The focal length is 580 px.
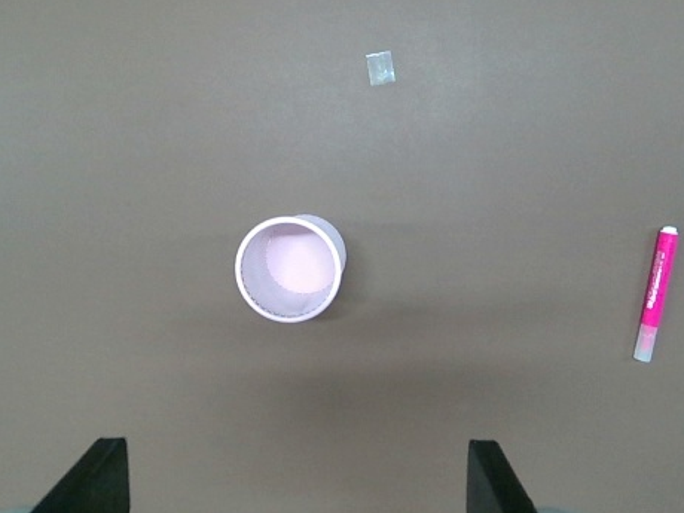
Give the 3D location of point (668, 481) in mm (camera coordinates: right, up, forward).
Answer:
(327, -224, 584)

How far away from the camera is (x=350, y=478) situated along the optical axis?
607mm

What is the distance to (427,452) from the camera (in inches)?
23.52

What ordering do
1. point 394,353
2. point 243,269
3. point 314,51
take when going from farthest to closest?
point 394,353 > point 314,51 > point 243,269

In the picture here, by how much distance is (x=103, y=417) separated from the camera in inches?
24.30

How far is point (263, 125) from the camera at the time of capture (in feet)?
1.835

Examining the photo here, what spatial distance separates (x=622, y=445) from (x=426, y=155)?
35.0cm

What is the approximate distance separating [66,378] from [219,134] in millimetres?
309

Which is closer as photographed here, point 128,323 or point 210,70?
point 210,70

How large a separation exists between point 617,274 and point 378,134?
10.55 inches

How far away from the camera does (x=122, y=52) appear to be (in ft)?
1.831

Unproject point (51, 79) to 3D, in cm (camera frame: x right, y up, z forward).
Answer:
(-29.3, 17.8, 56.7)

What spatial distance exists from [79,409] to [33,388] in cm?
5.5

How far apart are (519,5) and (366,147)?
0.193 meters

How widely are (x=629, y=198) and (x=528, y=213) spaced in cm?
9.5

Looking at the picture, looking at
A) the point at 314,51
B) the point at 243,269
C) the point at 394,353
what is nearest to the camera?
the point at 243,269

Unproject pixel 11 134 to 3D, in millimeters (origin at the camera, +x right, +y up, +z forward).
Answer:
(-339, 125, 579)

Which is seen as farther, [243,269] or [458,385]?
[458,385]

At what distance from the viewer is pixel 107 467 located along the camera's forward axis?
0.138 meters

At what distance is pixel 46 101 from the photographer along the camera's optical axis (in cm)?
57.1

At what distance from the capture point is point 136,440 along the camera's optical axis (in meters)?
0.619

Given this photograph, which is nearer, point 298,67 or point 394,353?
point 298,67

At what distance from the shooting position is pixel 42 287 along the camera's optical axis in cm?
60.0
